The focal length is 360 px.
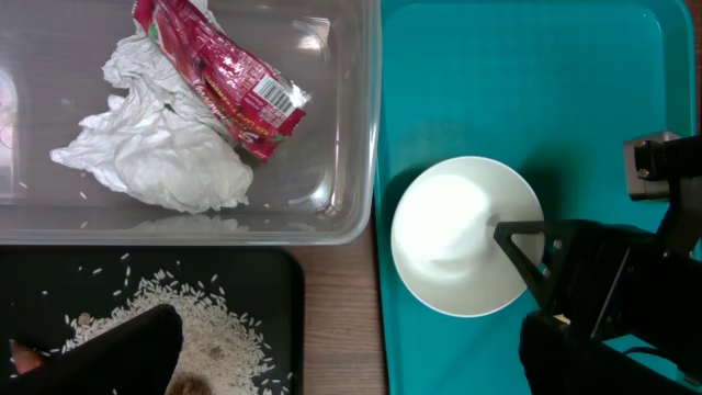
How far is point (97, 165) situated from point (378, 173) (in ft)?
0.693

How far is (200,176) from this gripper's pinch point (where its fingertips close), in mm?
194

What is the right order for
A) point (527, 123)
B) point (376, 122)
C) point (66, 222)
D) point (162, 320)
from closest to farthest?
point (162, 320) < point (376, 122) < point (66, 222) < point (527, 123)

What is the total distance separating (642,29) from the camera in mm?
334

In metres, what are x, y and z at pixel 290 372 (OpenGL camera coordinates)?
(-0.051, -0.143, -0.292)

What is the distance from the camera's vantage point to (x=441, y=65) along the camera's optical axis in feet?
1.013

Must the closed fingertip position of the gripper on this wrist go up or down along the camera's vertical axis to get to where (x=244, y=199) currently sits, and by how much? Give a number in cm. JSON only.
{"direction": "up", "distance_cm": 3.4}

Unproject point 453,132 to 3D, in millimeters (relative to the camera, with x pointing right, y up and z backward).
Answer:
(88, 58, -311)

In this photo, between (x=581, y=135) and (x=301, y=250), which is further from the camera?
(x=581, y=135)

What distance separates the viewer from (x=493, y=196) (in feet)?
0.989

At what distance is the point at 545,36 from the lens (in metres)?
0.321

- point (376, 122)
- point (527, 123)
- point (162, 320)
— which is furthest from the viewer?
point (527, 123)

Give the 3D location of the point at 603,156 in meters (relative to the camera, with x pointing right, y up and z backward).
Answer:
(0.235, 0.040, -0.329)

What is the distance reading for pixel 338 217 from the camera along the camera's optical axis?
29.2 cm

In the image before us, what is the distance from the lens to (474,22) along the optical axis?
0.312 m

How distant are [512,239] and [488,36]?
0.179 metres

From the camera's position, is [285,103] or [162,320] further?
[285,103]

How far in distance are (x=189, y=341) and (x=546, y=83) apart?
37.8 cm

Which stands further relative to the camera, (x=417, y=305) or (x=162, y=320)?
(x=417, y=305)

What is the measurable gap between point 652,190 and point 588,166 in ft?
0.421

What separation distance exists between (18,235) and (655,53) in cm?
51.2

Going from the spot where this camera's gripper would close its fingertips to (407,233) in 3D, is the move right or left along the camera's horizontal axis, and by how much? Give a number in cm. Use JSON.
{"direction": "right", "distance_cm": 4.7}

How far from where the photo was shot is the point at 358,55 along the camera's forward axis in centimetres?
28.6

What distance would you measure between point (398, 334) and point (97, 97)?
12.04 inches

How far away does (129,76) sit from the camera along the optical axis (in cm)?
25.1

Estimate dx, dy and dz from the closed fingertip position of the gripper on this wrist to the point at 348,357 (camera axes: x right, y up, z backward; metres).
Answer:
(-0.003, -0.101, -0.207)

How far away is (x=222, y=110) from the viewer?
24.8 cm
